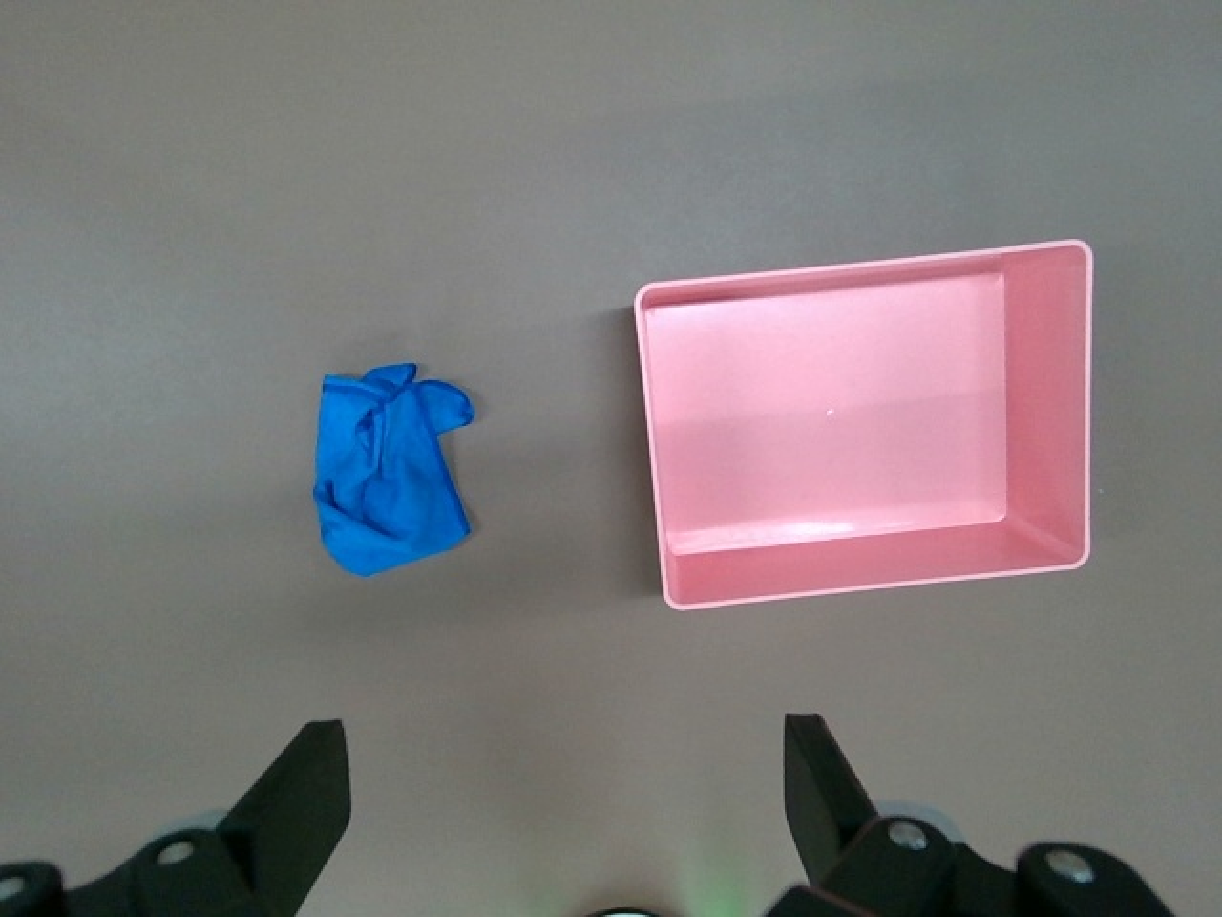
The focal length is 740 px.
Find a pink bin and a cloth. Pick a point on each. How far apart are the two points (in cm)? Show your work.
Pink bin: at (871, 425), depth ≈ 62.0 cm
Cloth: at (388, 501), depth ≈ 62.6 cm
Offset in the image plane ≈ 41.2 cm
Depth offset = 62.6 - 62.0 = 0.6 cm
Distance = sqrt(offset in the image plane^2 + depth offset^2) = sqrt(41.2^2 + 0.6^2) = 41.2 cm
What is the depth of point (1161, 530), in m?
0.638
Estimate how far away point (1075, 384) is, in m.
0.529
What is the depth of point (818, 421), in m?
0.620
